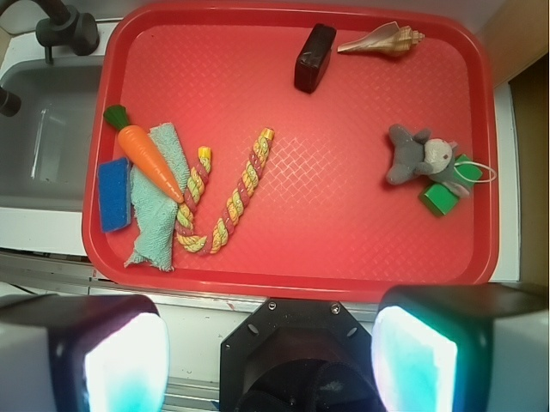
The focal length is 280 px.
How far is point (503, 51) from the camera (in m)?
0.254
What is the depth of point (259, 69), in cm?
30.2
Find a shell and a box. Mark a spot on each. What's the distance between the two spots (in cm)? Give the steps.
Shell: at (382, 40), depth ≈ 28.3 cm
Box: at (314, 57), depth ≈ 26.3 cm
Gap across the image ≈ 8.3 cm
Depth gap = 28.3 − 26.3 = 2.0 cm
Total distance = √(gap across the image² + depth gap²) = √(8.3² + 2.0²) = 8.5 cm
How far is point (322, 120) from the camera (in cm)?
29.4
